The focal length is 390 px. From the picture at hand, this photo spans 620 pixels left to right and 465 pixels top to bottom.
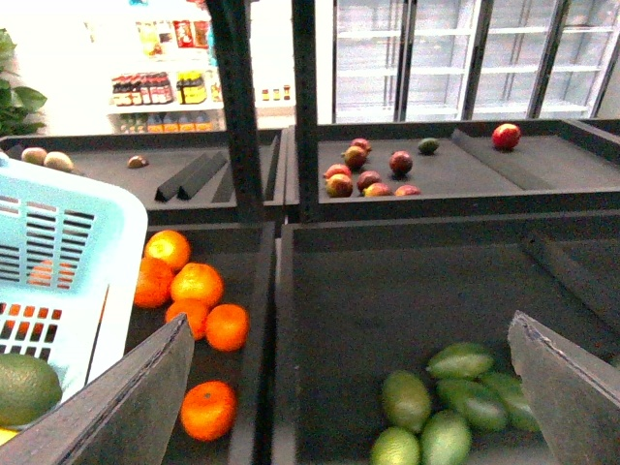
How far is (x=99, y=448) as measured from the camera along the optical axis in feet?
0.211

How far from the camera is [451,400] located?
1.778 feet

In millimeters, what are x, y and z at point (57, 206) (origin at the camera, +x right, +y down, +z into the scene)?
(-245, -30, 371)

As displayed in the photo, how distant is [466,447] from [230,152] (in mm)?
625

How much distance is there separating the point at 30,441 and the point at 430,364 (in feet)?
2.025

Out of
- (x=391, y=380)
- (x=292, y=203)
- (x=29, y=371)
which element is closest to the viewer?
(x=29, y=371)

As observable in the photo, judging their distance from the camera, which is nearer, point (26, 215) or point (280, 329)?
point (26, 215)

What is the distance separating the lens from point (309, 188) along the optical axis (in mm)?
834

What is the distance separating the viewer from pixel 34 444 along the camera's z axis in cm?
6.0

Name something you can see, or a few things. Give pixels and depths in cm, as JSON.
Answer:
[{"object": "basket", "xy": [68, 243], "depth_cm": 39.5}, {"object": "avocado", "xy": [24, 388], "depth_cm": 33.5}]

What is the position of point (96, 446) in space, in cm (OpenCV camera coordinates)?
(-3.6, 3.5, 6.4)

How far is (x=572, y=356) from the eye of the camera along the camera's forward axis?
8.0cm

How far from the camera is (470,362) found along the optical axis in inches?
22.91

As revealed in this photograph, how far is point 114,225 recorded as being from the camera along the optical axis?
39.2cm

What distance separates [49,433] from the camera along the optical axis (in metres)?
0.062

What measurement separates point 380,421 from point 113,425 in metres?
0.561

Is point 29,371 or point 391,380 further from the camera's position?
point 391,380
